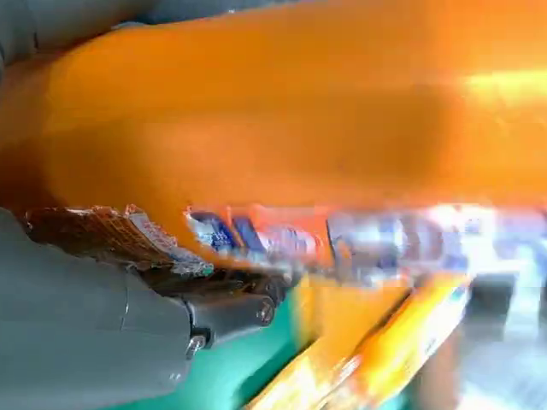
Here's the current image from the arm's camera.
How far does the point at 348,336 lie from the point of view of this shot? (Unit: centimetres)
About 50 centimetres.
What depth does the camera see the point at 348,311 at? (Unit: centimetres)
48 centimetres.
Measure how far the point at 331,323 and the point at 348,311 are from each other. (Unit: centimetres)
I'd say 3 centimetres.
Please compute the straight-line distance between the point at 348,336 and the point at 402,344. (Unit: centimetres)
I'd say 8 centimetres.
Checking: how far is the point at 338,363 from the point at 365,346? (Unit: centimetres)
Straight line: 5 centimetres.
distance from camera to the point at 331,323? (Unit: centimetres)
Depth: 47 centimetres.
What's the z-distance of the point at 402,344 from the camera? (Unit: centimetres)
The point at 402,344 sits about 52 centimetres away.
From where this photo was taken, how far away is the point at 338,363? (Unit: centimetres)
Roughly 49 centimetres.
